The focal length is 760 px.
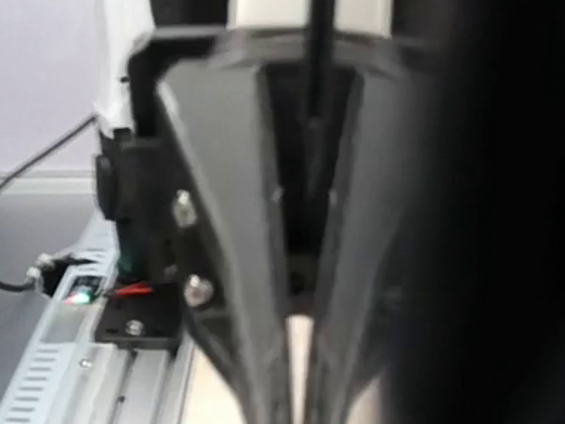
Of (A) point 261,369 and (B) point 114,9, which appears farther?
(B) point 114,9

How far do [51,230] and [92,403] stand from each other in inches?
10.47

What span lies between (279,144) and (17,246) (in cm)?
59.3

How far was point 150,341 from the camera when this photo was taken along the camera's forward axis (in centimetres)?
55.7

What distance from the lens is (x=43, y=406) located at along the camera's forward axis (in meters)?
0.503

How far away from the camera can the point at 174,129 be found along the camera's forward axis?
5.66 inches

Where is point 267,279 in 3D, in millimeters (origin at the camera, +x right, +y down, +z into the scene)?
(-2, 11, 122)

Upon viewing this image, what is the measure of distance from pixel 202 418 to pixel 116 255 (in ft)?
0.766

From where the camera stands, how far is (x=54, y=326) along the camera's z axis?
23.02 inches

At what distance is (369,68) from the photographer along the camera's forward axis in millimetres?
155

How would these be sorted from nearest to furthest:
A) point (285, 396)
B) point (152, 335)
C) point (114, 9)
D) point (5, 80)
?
point (285, 396) → point (114, 9) → point (152, 335) → point (5, 80)

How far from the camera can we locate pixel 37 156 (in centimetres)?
78.9

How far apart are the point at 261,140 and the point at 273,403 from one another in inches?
2.01

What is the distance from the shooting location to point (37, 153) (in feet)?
2.731

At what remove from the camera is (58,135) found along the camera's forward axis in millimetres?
819

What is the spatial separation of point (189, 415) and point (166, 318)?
101 millimetres

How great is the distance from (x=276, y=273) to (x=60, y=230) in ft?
2.101

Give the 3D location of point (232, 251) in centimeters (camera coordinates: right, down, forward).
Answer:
(-0.8, 0.7, 12.6)

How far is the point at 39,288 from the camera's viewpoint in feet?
2.079

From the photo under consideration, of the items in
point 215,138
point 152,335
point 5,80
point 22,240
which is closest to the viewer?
point 215,138

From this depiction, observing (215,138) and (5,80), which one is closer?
(215,138)

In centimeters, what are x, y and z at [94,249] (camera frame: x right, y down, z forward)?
(-17.5, 3.4, 69.4)

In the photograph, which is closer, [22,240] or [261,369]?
[261,369]
